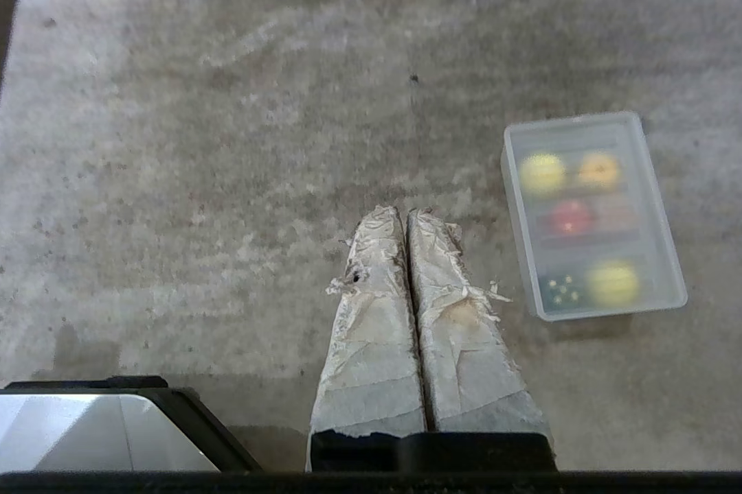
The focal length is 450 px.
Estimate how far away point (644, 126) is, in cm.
69.1
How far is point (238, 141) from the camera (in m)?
0.732
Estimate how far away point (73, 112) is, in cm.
76.7
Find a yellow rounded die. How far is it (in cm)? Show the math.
Location: (542, 169)
Edge pixels: (519, 177), (565, 171)
Apparent size = √((565 − 519)² + (177 − 171)²) = 46 px
True size ≈ 6.5 cm
Depth = focal length × true size ÷ apparent size = 450 × 6.5 ÷ 46 = 63.6 cm
